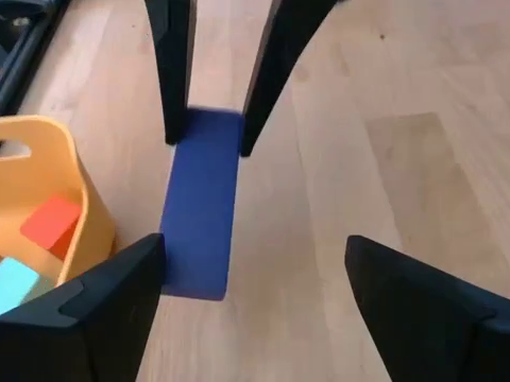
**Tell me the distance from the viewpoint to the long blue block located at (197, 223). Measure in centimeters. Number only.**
11.7

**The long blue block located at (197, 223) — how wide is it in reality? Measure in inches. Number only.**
0.9

